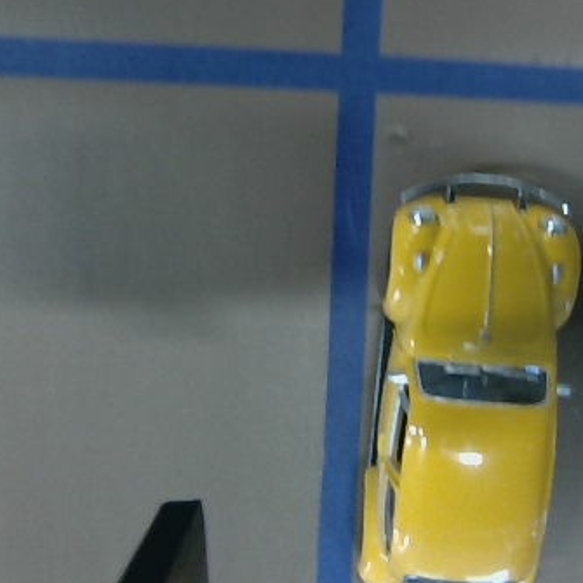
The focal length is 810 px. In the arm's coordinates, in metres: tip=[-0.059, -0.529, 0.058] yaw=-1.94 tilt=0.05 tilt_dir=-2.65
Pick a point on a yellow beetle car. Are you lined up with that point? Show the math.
Yellow beetle car: at (484, 254)
Going straight down, the gripper lands at: (432, 463)
Gap right in the image ≈ 0.014 m
Gap up in the image ≈ 0.046 m
Image right, in the arm's axes = (cos(yaw), sin(yaw)) = (cos(-1.94), sin(-1.94)) = (-0.361, -0.933)
Image up, in the arm's axes = (-sin(yaw), cos(yaw)) = (0.933, -0.361)
Move = gap right * image right + gap up * image up = 0.014 * (-0.361, -0.933) + 0.046 * (0.933, -0.361) = (0.038, -0.030) m
Goal = tip + move = (-0.059, -0.529) + (0.038, -0.030) = (-0.021, -0.559) m
Length of the move = sqrt(0.038^2 + (-0.030)^2) = 0.048 m
Lined up (within 0.02 m)? 0.048 >= 0.02, so no
